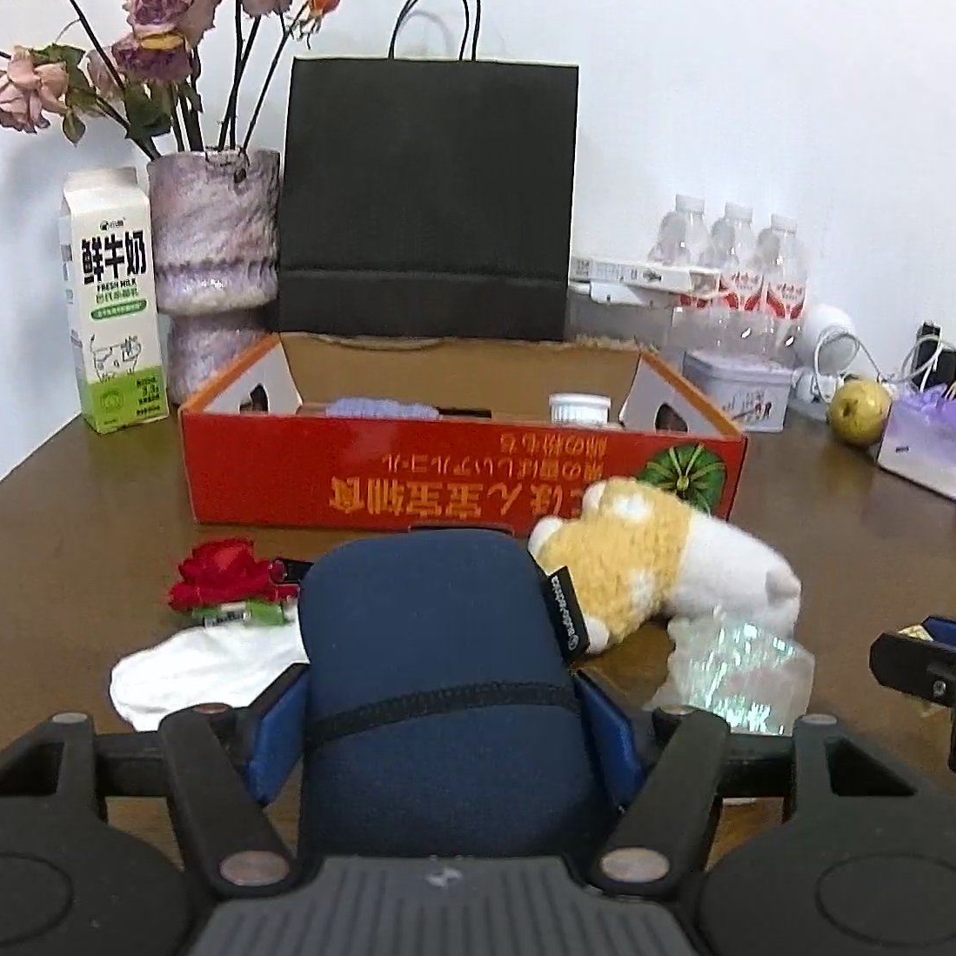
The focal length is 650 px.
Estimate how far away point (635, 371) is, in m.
0.549
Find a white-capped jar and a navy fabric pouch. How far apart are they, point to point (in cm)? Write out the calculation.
White-capped jar: pixel (578, 407), depth ≈ 40.2 cm
Navy fabric pouch: pixel (437, 671), depth ≈ 13.3 cm
Offset in the image plane ≈ 13.4 cm
Depth offset = 40.2 − 13.3 = 26.9 cm
Straight-line distance = √(offset in the image plane² + depth offset²) = √(13.4² + 26.9²) = 30.1 cm
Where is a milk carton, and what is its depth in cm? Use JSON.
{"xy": [111, 301], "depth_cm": 47.7}
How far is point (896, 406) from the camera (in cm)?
49.4
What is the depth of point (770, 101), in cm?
55.6
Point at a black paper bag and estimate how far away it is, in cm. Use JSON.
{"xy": [433, 201], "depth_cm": 50.8}
